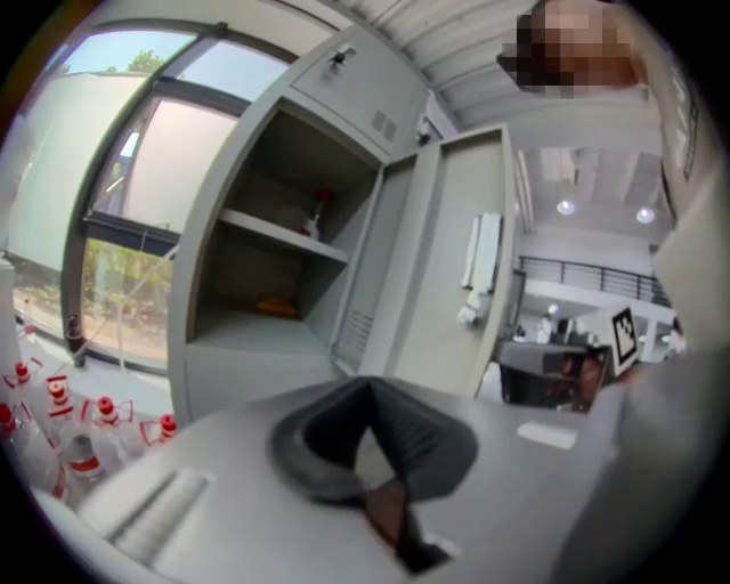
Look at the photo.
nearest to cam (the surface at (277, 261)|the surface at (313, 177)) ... the surface at (313, 177)
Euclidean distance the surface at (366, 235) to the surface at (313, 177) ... 28.7 cm
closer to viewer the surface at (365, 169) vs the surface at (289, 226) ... the surface at (365, 169)
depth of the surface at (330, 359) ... 32.4 cm
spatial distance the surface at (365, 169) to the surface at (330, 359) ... 42.4 cm
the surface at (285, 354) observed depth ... 26.9 cm
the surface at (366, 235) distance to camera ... 32.9 cm
